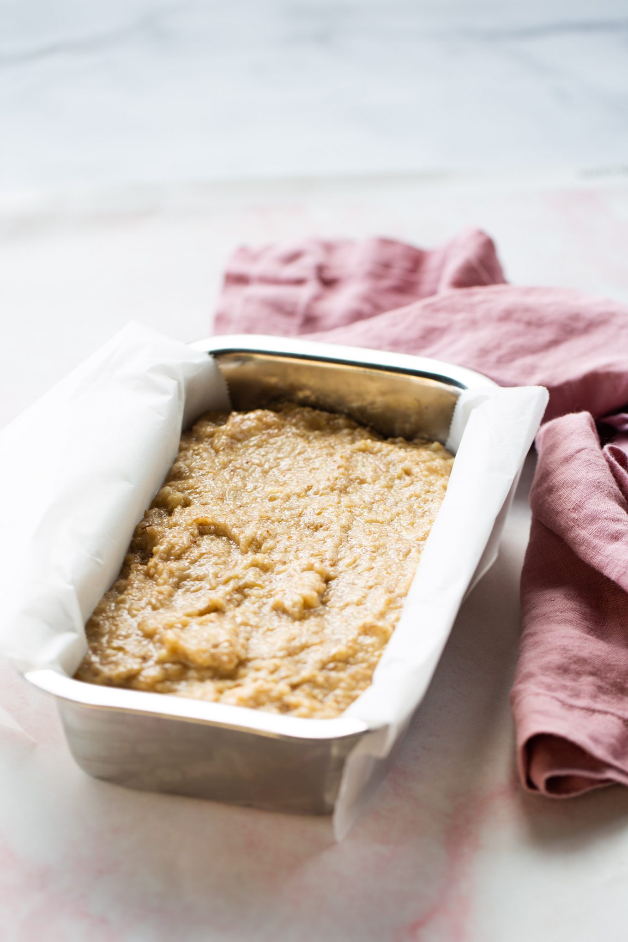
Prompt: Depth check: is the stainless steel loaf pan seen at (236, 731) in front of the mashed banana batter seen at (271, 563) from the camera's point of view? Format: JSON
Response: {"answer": true}

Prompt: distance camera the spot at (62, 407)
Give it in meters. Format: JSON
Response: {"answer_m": 0.590}

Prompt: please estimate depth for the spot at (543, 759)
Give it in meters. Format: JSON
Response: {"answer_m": 0.528}

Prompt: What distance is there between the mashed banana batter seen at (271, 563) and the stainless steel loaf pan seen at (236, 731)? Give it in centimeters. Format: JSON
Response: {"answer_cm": 10.4}

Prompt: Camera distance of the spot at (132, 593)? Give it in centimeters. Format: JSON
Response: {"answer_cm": 55.8}

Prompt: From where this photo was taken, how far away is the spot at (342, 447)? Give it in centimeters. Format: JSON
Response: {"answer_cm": 64.4}

